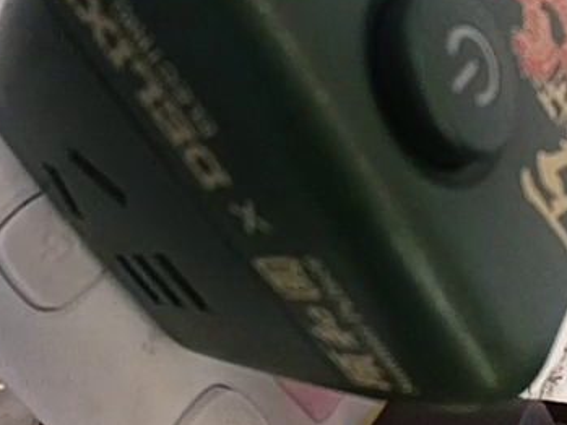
checking depth order, pixel <59, 51> or pixel <91, 417> nearer the camera?
pixel <59, 51>
camera to pixel <86, 417> distance pls
Report lengths in centimeters.
7.6
How far is pixel <442, 414> away from pixel <91, 417>? Report lengths in centimeters.
6.4
does pixel <442, 414> sit closer to the lens than pixel <130, 80> does
Yes or no?
No
Please estimate how far pixel <246, 104> lies from pixel <86, 417>. Report lengths in centimeters.
6.4
Pixel <294, 279> — depth? Report lengths in centimeters.
4.0
how far away is pixel <246, 104> from the camera in this shot
Report lengths in centimeters.
3.1
Give the 3D distance separating pixel <130, 80> and pixel <294, 279>. Report lengths in centimeters.
1.8
